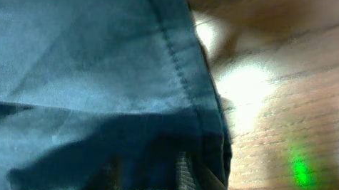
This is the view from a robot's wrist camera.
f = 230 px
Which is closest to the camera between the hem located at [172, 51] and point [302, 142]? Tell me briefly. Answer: The nearer one is the hem located at [172, 51].
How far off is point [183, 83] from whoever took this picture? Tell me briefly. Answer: I'd say 99 millimeters.
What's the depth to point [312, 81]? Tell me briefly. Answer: Estimated at 94 millimeters.
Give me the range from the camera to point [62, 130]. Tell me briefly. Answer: Somewhere near 123 millimeters.
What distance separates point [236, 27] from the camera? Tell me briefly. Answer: Somewhere near 85 millimeters.
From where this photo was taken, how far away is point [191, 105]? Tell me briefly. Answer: 106 millimeters or so.
